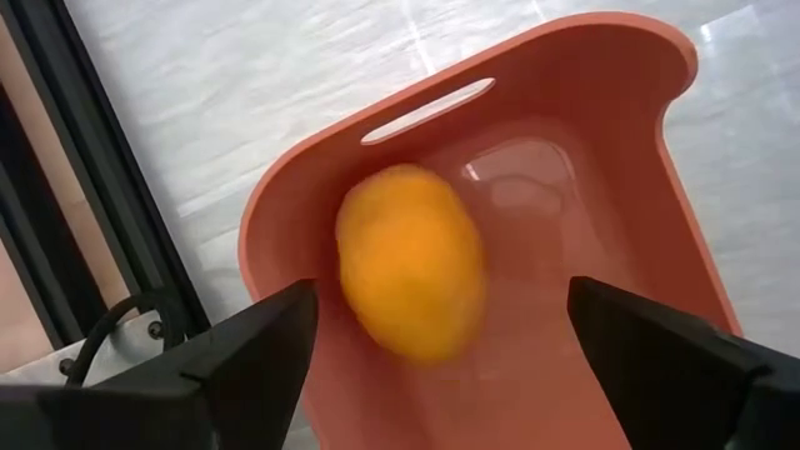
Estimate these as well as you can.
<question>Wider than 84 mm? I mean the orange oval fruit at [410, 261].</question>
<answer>no</answer>
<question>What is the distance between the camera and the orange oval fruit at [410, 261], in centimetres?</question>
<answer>about 14.6 cm</answer>
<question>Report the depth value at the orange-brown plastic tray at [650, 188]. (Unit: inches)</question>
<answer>about 5.7 in</answer>
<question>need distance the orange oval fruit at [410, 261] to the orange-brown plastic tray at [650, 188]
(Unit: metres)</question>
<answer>about 0.091 m</answer>
